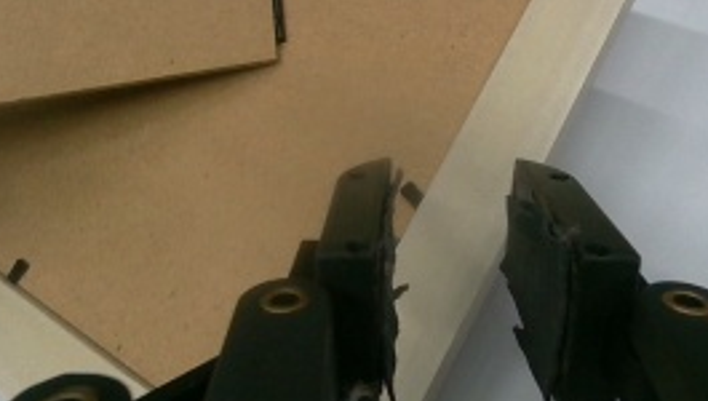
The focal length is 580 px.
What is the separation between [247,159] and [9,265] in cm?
7.7

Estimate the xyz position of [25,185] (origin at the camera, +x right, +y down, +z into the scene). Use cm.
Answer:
(-9.9, -0.5, 18.2)

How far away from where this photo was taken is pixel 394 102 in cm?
15.8

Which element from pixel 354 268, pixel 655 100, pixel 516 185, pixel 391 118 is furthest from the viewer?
pixel 655 100

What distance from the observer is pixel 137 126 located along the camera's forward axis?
0.177 m

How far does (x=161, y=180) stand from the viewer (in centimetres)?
17.0

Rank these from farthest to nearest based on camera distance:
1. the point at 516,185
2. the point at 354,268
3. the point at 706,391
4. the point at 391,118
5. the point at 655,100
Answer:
the point at 655,100
the point at 391,118
the point at 516,185
the point at 354,268
the point at 706,391

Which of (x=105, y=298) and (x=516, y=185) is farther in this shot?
(x=105, y=298)

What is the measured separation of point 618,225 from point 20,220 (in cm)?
18.1

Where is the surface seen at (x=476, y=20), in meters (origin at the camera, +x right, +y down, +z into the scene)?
(0.035, -0.051, 0.160)

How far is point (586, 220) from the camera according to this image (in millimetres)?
80

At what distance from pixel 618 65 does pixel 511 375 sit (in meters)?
0.121

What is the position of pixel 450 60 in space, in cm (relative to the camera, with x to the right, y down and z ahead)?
(2.7, -3.9, 15.8)

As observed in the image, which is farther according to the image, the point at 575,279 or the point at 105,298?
the point at 105,298

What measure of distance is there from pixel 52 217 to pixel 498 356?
0.135 meters

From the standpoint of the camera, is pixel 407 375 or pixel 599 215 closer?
pixel 599 215

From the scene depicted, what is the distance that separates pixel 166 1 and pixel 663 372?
0.160 metres

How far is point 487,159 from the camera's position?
0.135 m

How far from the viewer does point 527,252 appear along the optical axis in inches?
3.55

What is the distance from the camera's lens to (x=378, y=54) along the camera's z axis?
0.540 feet

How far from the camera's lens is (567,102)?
0.133 m

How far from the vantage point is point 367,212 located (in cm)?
8.5

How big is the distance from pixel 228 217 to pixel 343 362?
0.087m
